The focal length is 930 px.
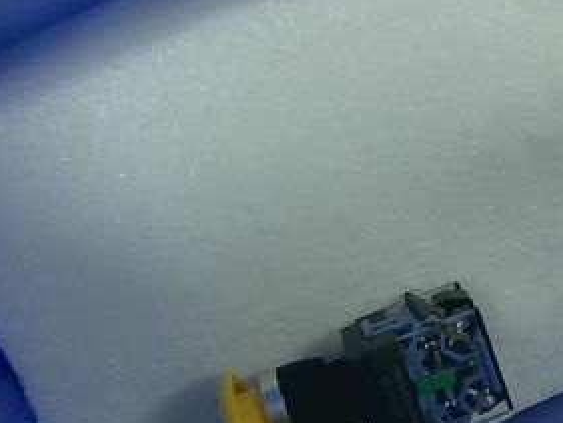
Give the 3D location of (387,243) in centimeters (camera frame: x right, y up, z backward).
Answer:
(3.2, -1.0, -28.2)

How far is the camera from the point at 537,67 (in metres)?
0.273

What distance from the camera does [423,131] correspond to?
0.907ft

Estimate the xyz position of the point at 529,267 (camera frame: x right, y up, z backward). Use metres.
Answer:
(0.077, -0.017, -0.284)

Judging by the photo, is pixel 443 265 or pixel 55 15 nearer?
pixel 55 15

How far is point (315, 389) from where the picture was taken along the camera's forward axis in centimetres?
26.4

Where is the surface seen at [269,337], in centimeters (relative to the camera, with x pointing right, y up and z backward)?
(-0.4, -3.9, -28.7)

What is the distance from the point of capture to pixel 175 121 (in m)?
0.276

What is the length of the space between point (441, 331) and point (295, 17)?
0.100 metres

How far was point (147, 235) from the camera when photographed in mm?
282

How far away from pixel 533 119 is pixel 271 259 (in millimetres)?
90

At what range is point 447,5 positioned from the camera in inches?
10.65

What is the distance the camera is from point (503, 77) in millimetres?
274

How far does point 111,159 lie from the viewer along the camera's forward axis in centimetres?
27.8

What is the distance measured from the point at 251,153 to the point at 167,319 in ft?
0.187

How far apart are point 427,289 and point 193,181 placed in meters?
0.079

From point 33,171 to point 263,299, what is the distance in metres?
0.078

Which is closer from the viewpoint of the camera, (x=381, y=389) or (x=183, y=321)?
(x=381, y=389)

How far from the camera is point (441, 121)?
27.6 cm

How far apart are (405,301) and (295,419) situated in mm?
50
